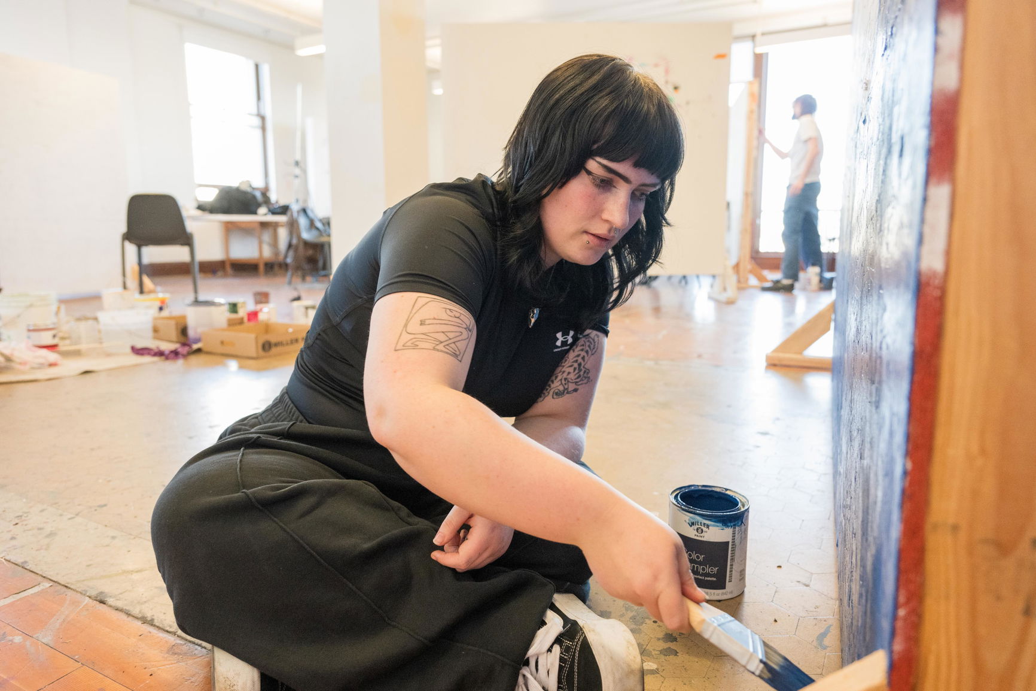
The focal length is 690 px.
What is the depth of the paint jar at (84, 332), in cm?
296.9
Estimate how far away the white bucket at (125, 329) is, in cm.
300.4
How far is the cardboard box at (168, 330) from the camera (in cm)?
309.2
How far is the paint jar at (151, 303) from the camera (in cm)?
343.2
